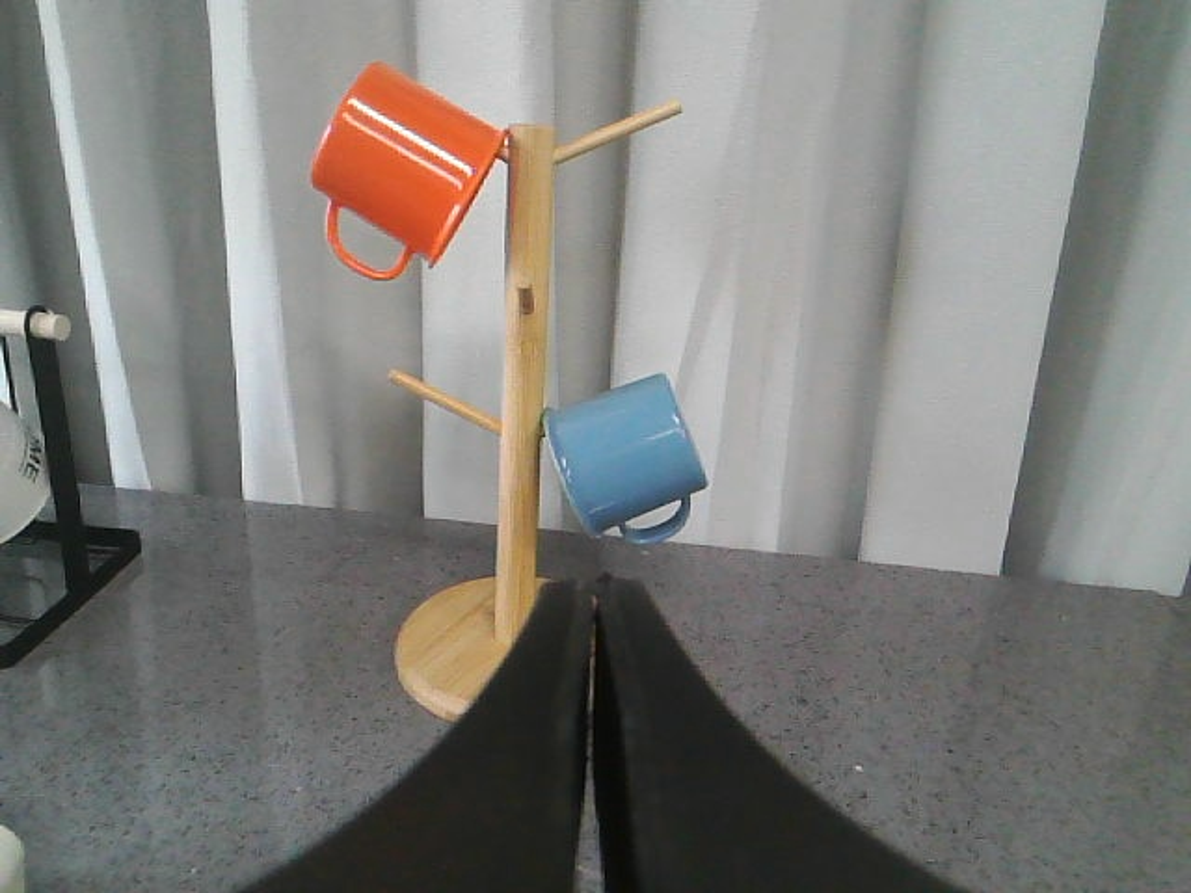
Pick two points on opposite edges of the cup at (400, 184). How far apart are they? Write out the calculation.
Actual span ≈ 7.0 cm
Endpoints: (322, 141), (460, 218)
Span in pixels = √((460 − 322)² + (218 − 141)²) = 158 px
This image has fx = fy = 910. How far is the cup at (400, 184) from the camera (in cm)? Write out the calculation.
Depth = focal length × actual span / span in pixels = 910 × 7.0 / 158 = 40.3 cm
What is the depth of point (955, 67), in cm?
52.5
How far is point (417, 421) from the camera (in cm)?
68.3
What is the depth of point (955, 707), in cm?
50.5
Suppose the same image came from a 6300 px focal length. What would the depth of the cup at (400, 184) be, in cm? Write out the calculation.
Depth = focal length × actual span / span in pixels = 6300 × 7.0 / 158 = 279.1 cm
